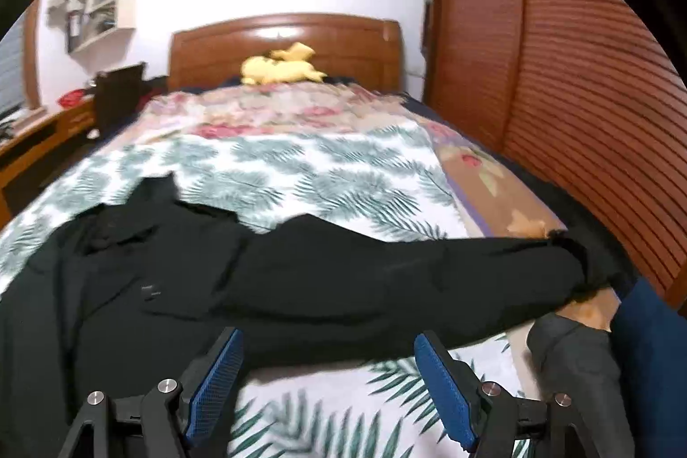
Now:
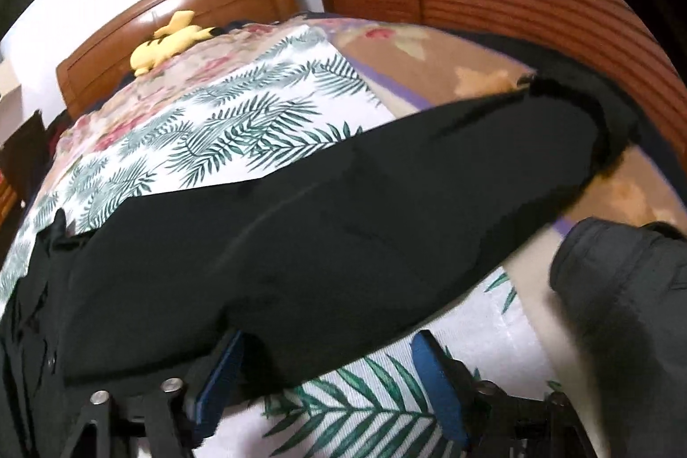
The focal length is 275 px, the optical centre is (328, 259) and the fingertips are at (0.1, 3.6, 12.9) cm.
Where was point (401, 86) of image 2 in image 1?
[476, 213]
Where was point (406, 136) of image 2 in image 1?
[475, 250]
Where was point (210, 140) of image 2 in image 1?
[336, 192]
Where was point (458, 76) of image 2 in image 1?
[512, 217]
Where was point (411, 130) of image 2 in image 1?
[478, 247]
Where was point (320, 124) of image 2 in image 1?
[420, 219]
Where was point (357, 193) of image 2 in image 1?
[445, 274]
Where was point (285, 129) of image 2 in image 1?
[397, 212]
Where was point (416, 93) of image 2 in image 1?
[484, 222]
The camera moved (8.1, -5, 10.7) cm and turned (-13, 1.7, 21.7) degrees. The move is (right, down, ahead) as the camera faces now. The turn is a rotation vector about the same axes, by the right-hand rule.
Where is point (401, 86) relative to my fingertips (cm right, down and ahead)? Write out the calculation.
In image 1: (476, 213)
Lens distortion: too large to triangulate
Estimated depth ≈ 22.5 cm
Right of the camera ≈ 7.2 cm
Down from the camera ≈ -17.0 cm
From the fingertips = (right, down, depth) − fingertips = (7.2, -17.0, 22.5) − (0.1, 3.6, 12.9) = (7.1, -20.6, 9.6) cm
Between the fingers? no
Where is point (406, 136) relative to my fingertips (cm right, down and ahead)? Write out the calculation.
In image 1: (475, 250)
Lens distortion: too large to triangulate
Estimated depth ≈ 16.5 cm
Right of the camera ≈ 5.2 cm
Down from the camera ≈ -8.2 cm
From the fingertips = (right, down, depth) − fingertips = (5.2, -8.2, 16.5) − (0.1, 3.6, 12.9) = (5.1, -11.8, 3.6) cm
Between the fingers? no
